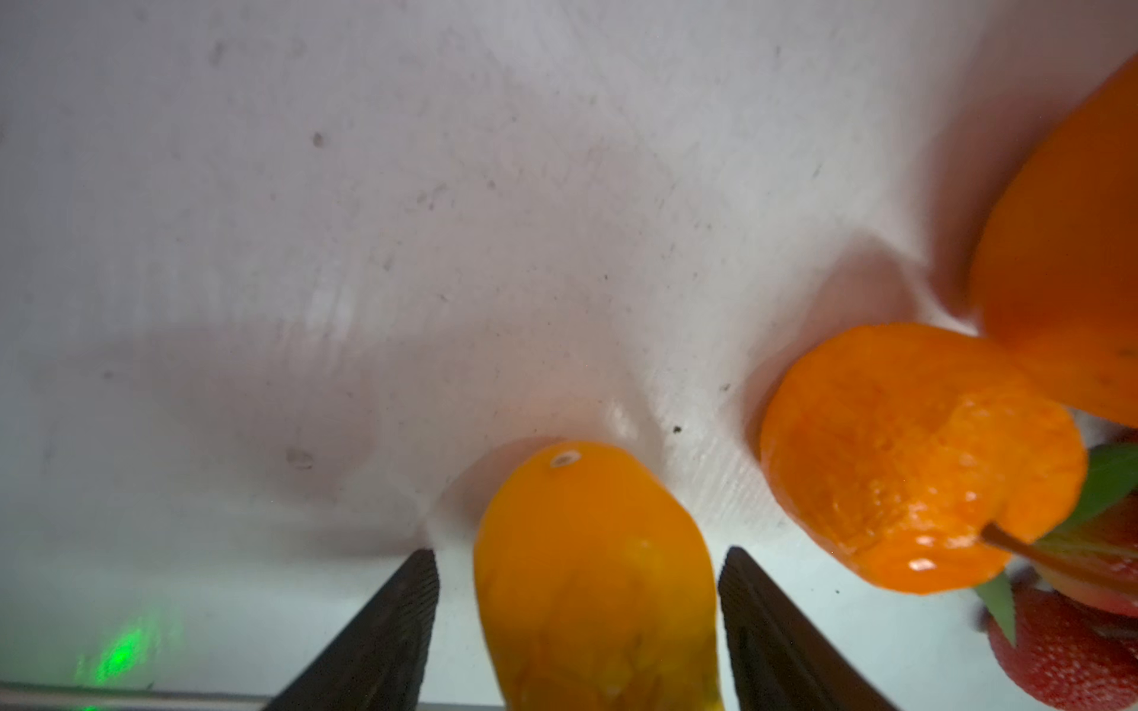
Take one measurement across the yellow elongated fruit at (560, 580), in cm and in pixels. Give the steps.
True span ≈ 4.7 cm
Opposite edges: (476, 585), (713, 572)
Span in the image = √((713 − 476)² + (585 − 572)²) = 237 px
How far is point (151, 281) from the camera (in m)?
0.070
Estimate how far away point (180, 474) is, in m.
0.083
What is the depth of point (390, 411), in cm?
8.7
